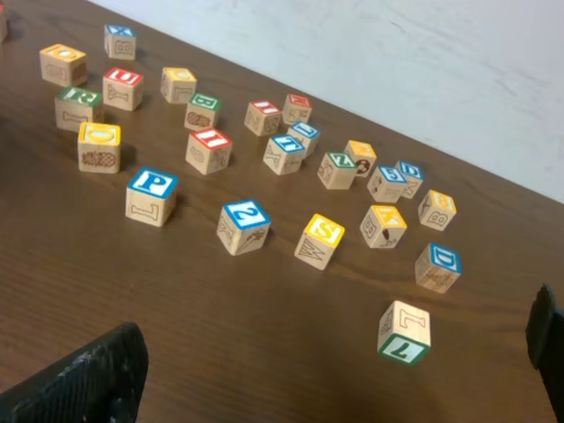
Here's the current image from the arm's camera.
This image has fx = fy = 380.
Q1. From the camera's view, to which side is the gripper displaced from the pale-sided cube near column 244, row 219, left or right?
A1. right

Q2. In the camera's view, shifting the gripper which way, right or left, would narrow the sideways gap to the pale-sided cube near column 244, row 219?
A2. left

